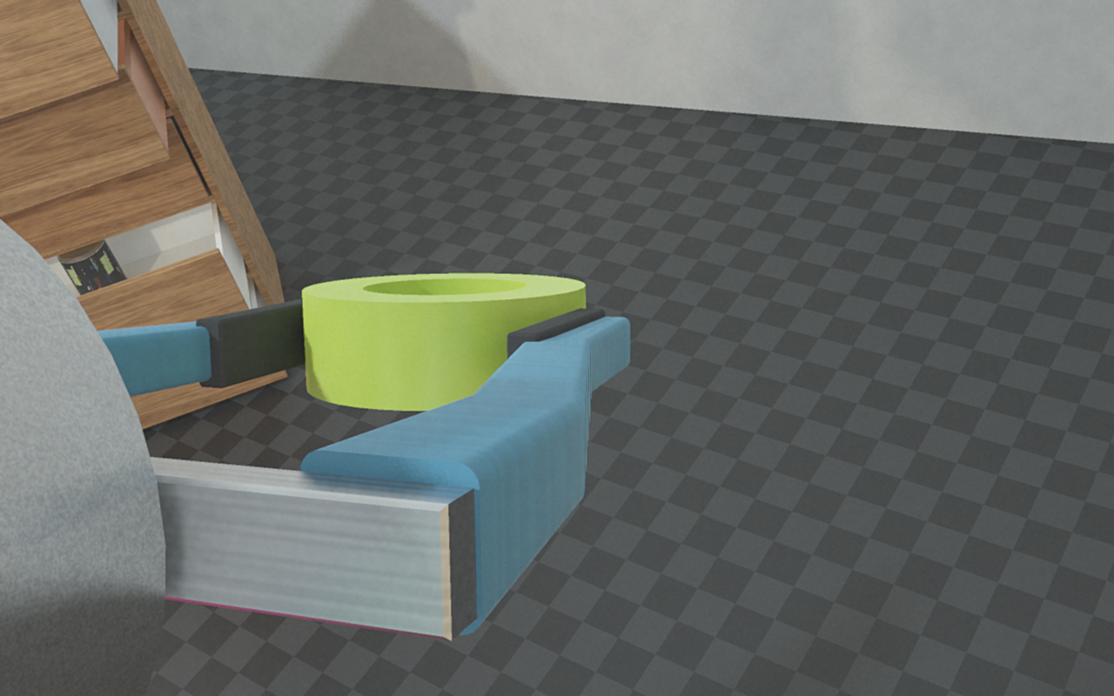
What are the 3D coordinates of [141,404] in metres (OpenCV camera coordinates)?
(-0.645, 0.087, 1.791)

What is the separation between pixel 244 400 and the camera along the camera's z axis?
6.034 feet

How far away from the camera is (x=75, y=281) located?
69.65 inches

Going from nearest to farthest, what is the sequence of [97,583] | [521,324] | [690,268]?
[97,583], [521,324], [690,268]

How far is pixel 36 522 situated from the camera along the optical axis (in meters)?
0.087

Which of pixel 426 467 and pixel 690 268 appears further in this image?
pixel 690 268

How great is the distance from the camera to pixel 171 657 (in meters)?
1.485

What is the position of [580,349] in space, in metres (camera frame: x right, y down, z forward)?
(0.003, 0.000, 0.174)

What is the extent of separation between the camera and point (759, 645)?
1.319 meters

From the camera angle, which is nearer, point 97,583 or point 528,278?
point 97,583

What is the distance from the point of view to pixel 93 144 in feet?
4.813

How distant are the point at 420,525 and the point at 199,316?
166.6cm

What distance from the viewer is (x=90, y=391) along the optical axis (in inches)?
3.76

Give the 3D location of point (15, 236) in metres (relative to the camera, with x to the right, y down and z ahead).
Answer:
(-0.047, -0.010, 0.100)

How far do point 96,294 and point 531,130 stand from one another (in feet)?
3.150

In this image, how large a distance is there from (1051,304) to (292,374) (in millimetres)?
1152

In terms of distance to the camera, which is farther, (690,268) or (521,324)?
(690,268)

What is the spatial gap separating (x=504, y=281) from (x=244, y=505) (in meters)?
0.142

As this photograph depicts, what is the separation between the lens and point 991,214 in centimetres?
179.6

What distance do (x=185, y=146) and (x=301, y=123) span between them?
0.836 meters

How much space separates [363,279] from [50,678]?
15.6 cm

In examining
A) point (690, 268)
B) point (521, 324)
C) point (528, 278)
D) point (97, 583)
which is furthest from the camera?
point (690, 268)

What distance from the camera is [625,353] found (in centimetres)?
21.0
